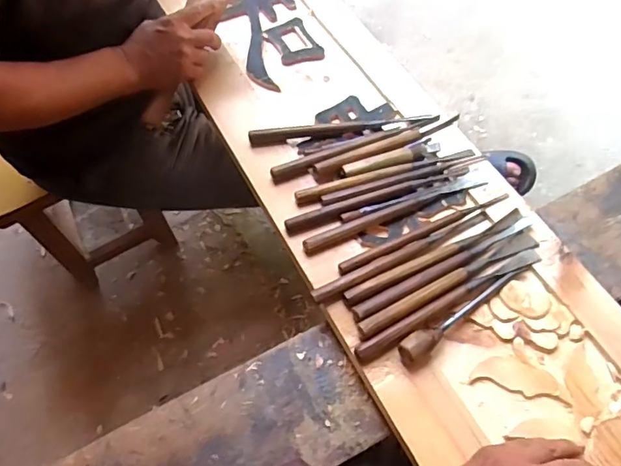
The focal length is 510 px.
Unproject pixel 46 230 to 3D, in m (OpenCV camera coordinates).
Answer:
(-0.544, -0.005, 1.030)

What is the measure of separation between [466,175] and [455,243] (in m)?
0.11

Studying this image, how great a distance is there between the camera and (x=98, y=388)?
1.15m

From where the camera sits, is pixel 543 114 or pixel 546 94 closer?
pixel 543 114

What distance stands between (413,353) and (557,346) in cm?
16.9

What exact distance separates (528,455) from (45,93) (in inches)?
26.42

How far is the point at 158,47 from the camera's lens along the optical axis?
708mm

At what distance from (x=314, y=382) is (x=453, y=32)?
4.617 ft

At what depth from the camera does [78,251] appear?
1158 millimetres

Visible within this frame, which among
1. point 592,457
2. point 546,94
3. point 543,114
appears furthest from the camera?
point 546,94

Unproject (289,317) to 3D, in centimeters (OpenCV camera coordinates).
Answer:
(-4.9, 20.1, 120.2)

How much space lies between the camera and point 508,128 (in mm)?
1459

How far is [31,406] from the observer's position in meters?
1.13

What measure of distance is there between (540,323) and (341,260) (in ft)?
0.78

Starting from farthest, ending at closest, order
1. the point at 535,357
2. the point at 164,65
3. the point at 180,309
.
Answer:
the point at 180,309, the point at 164,65, the point at 535,357

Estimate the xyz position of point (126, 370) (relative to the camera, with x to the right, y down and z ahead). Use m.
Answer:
(-0.425, 0.316, 1.156)

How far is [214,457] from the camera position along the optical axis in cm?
55.8

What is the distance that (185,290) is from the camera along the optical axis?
123.8 centimetres

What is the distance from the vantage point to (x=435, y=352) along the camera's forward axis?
1.874 feet

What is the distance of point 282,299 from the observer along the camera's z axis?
122.9cm

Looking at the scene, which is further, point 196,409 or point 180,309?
point 180,309

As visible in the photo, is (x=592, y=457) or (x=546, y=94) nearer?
(x=592, y=457)

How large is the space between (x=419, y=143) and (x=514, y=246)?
0.19 meters
